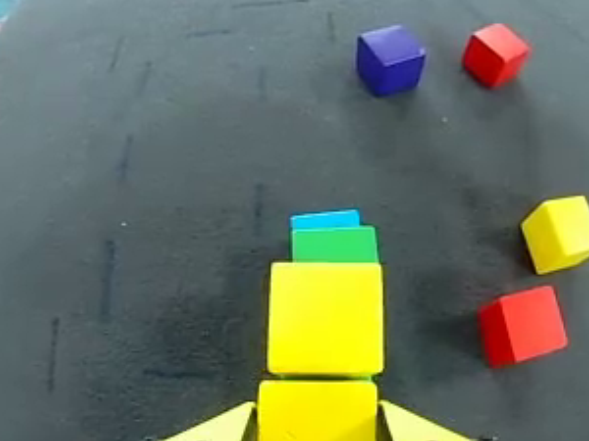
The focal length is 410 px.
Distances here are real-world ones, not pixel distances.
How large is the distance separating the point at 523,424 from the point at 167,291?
19.9cm

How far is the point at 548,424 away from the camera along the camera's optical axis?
0.548 feet

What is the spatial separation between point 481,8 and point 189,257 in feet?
0.987

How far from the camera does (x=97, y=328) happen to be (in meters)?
0.202

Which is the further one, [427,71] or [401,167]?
[427,71]

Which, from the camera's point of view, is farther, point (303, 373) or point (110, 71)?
point (110, 71)

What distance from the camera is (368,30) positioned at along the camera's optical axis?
279mm

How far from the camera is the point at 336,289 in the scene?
0.113 meters

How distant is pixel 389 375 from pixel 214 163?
0.151m

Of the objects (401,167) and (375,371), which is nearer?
(375,371)

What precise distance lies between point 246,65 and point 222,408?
214mm

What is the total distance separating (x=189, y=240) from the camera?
219 mm

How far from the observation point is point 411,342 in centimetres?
19.1

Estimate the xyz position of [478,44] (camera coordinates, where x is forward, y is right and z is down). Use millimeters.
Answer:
(236, 119, -119)

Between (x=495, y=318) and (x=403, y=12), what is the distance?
23.8 centimetres

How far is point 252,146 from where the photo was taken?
24.1 cm

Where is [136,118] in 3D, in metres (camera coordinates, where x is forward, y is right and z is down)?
(0.256, -0.105, -0.069)

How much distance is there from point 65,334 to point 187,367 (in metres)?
0.077

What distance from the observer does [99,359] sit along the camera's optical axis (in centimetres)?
19.5

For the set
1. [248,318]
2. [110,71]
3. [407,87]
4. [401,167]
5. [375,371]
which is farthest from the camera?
[110,71]

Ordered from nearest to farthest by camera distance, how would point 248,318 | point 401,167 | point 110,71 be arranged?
point 248,318 < point 401,167 < point 110,71

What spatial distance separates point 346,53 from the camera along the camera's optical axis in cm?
26.9

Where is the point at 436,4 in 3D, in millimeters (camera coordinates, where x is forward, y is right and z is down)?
(292, 113, -179)
